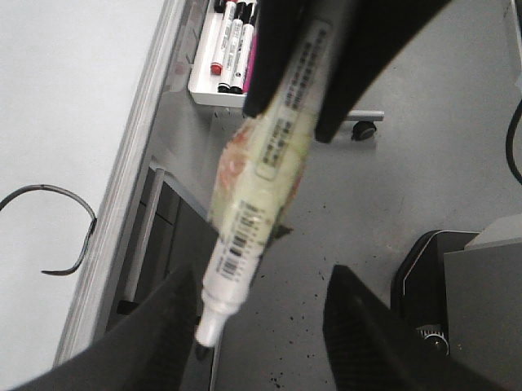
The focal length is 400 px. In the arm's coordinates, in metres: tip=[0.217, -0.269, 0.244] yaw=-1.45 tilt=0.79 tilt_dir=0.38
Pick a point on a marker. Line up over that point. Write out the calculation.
Marker: at (216, 65)
Where the gripper would land: (260, 293)
Gap right in the image ≈ -0.122 m
Gap up in the image ≈ 0.310 m
Image right, in the arm's axes = (cos(yaw), sin(yaw)) = (cos(-1.45), sin(-1.45)) = (0.121, -0.993)
Image up, in the arm's axes = (-sin(yaw), cos(yaw)) = (0.993, 0.121)
Move = gap right × image right + gap up × image up = -0.122 × (0.121, -0.993) + 0.310 × (0.993, 0.121) = (0.293, 0.159) m
Goal = tip + move = (0.217, -0.269) + (0.293, 0.159) = (0.510, -0.110) m
Length of the move = √(0.293² + 0.159²) = 0.333 m
Already lined up (within 0.02 m)? 0.333 ≥ 0.02, so no
